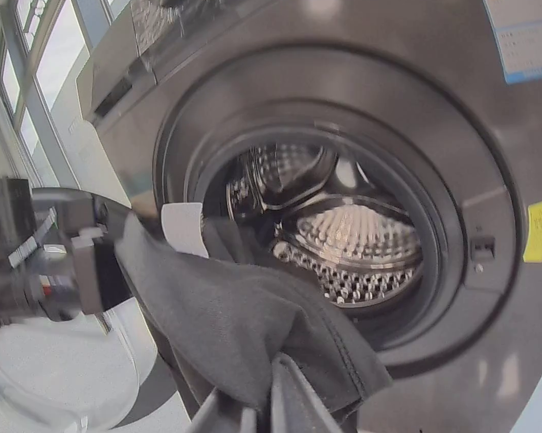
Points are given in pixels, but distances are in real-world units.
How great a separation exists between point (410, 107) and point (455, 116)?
0.113 ft

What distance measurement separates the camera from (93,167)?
185.0 centimetres

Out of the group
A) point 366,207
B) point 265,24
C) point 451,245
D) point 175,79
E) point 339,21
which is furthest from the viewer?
point 366,207

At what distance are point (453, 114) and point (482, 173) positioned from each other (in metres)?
0.053

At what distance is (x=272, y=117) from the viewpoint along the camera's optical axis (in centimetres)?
24.2

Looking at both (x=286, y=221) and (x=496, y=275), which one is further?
(x=286, y=221)

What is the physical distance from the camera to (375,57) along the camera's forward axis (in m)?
0.172

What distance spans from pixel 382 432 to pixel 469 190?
513 millimetres

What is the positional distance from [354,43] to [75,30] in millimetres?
2024

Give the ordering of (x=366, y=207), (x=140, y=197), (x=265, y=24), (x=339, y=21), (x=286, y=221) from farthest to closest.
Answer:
(x=286, y=221) > (x=366, y=207) > (x=140, y=197) > (x=265, y=24) > (x=339, y=21)

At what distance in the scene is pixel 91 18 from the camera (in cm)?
99.3

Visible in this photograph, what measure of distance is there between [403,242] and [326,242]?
0.168m

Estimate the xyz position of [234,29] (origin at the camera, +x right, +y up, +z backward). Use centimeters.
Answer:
(-3.1, 16.6, -20.4)

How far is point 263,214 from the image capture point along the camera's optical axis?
687 millimetres

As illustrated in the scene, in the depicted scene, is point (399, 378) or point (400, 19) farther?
point (399, 378)

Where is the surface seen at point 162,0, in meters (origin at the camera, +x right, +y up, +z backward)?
(-0.102, 0.210, -0.199)

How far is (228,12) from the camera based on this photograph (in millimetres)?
196

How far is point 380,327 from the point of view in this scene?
322 mm

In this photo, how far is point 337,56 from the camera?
185 mm

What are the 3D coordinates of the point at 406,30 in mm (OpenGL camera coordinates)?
(96, 129, -151)

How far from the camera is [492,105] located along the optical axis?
0.147m

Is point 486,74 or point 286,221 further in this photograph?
point 286,221

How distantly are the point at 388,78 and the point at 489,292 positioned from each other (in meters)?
0.219
